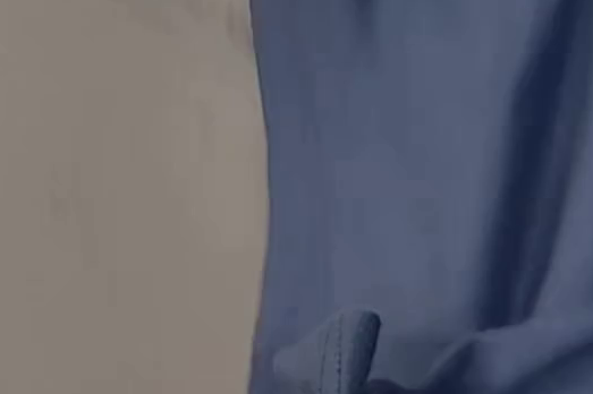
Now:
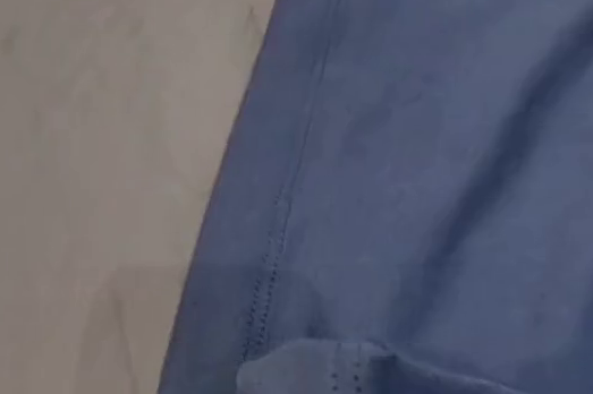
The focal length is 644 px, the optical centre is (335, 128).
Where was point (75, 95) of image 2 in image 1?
[117, 225]
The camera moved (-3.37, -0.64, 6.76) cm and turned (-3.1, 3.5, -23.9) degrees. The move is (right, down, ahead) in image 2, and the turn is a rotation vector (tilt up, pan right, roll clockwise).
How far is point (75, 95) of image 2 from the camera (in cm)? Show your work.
Same point in image 1: (117, 225)
Lens distortion: too large to triangulate
Depth by eye ≈ 17.5 cm
